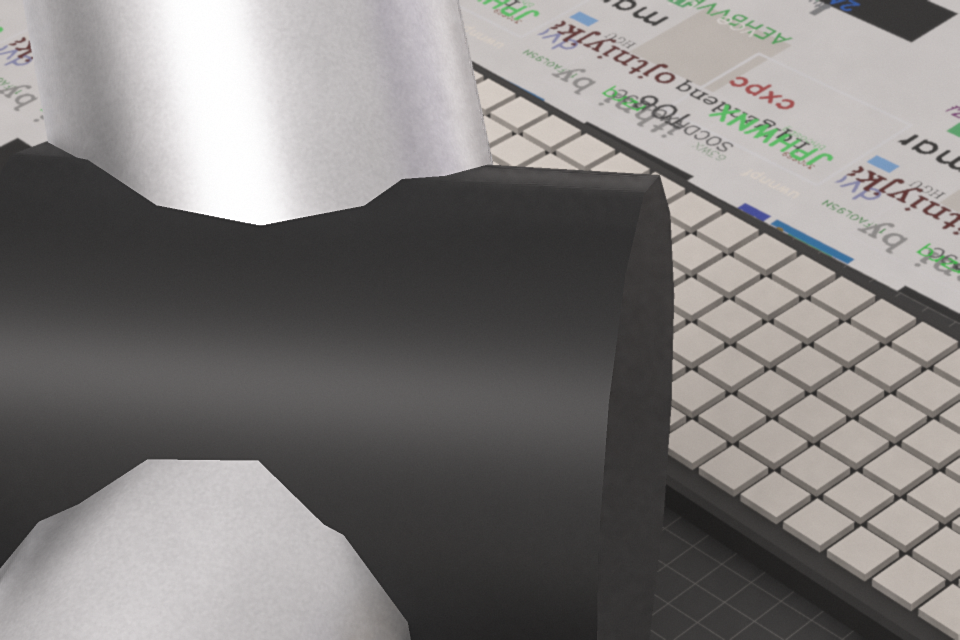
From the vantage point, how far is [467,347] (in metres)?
0.411

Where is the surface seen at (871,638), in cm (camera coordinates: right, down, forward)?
(12.2, 9.9, 85.9)

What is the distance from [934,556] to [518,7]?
74.37 inches

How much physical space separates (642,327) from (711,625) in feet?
1.458

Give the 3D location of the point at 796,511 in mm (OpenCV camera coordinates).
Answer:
(103, 62, 893)

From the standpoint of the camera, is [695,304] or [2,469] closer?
[2,469]

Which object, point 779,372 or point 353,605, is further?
point 779,372

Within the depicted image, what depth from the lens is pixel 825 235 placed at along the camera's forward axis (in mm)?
2386

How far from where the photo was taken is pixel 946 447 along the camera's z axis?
0.910 m

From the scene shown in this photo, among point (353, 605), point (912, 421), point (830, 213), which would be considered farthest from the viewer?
point (830, 213)

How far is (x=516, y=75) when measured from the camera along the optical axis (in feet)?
8.583

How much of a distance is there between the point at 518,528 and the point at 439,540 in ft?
0.040

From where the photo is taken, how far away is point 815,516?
2.908ft

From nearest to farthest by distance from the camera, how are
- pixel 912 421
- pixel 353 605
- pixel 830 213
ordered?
pixel 353 605 < pixel 912 421 < pixel 830 213

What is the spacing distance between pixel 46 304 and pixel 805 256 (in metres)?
0.604

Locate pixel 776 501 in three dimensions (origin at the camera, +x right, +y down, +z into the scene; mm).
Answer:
(96, 59, 893)

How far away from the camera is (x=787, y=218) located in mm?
2409

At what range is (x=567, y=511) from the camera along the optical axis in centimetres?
40.5

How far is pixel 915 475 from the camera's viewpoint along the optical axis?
0.900 meters

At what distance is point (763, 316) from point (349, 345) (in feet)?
1.881

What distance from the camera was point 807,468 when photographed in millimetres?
905

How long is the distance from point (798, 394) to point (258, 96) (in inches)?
20.71
